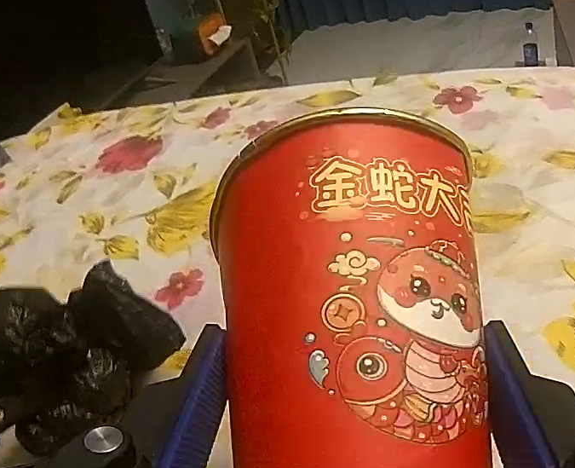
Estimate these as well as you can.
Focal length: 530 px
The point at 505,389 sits 3.5 inches from the camera.
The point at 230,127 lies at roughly 17.7 inches from the camera.
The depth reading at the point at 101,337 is 8.1 inches.
